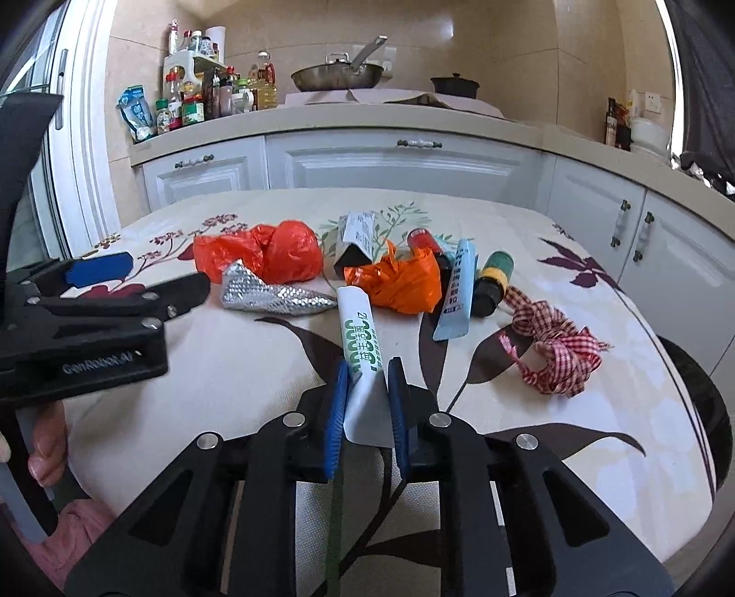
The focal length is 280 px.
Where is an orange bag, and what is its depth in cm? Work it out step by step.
Location: (407, 287)
Edge pixels: (347, 267), (440, 286)
Size in the image = sqrt((440 - 347)^2 + (286 - 267)^2) = 95 px
Real size: about 5.9 cm
Distance = focal length * real size / size in the image = 280 * 5.9 / 95 = 17.4 cm
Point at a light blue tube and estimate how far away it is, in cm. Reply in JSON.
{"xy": [453, 326], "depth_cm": 15.8}
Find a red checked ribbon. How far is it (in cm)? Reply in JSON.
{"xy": [570, 351], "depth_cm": 11.3}
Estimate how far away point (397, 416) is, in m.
0.09
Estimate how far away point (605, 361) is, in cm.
13.6
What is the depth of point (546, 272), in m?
0.23
